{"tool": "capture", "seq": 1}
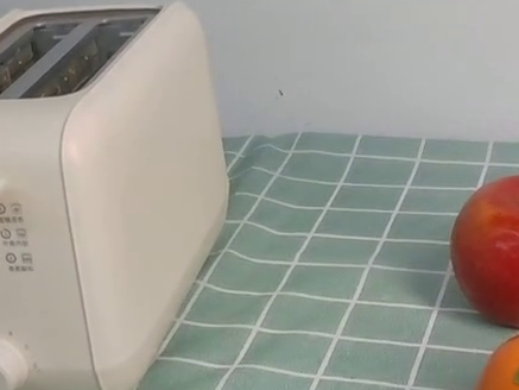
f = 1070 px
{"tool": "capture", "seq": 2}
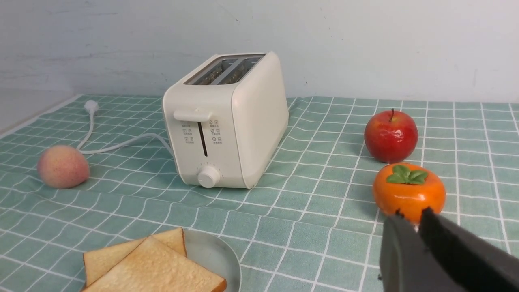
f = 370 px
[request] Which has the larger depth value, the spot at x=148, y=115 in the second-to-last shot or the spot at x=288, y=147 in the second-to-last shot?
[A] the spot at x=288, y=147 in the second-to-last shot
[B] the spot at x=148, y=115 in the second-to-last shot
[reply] A
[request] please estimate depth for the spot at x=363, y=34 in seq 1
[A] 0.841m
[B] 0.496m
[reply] A
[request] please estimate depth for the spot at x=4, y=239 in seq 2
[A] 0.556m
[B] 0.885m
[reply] A
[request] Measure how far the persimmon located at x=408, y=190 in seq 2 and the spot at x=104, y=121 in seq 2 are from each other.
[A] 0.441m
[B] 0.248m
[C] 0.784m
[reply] C
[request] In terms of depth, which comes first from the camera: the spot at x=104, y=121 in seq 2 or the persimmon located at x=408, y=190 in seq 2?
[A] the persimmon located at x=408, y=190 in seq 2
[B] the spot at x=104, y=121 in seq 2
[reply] A
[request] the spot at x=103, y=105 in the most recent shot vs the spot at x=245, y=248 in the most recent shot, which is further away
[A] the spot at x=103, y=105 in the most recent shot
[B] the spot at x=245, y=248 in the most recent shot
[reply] A
